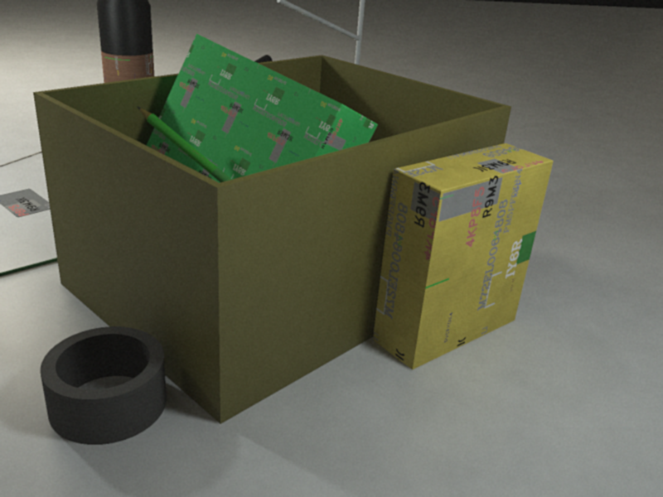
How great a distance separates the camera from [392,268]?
0.63m

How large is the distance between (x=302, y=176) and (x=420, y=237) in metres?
0.13

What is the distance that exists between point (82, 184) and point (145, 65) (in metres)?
0.58

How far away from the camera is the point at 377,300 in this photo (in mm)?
666

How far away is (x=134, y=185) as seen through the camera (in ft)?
1.77

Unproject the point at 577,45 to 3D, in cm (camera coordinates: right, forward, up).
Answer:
(95.8, 251.4, 79.3)

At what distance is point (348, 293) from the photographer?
62.3cm

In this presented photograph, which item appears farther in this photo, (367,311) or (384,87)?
(384,87)

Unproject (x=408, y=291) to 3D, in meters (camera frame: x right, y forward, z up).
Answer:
(0.074, 0.616, -0.041)

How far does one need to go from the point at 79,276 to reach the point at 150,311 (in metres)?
0.14

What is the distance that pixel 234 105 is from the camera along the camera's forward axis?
2.097ft

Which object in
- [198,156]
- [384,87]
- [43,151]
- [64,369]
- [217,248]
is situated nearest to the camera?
[217,248]

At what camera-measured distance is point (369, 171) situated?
1.881 ft

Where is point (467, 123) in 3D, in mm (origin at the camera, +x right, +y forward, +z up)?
(139, 661, 129)

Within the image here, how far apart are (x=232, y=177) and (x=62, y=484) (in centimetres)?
30.3

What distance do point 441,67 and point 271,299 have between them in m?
1.58

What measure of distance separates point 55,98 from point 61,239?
150 millimetres

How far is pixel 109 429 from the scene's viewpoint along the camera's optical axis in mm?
521

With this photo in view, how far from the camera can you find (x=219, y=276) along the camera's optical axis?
1.602 feet

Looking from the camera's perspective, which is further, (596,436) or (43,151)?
(43,151)

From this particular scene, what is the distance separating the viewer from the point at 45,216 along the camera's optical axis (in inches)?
34.80

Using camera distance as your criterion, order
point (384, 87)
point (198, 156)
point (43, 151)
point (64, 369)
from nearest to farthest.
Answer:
point (64, 369) < point (198, 156) < point (43, 151) < point (384, 87)
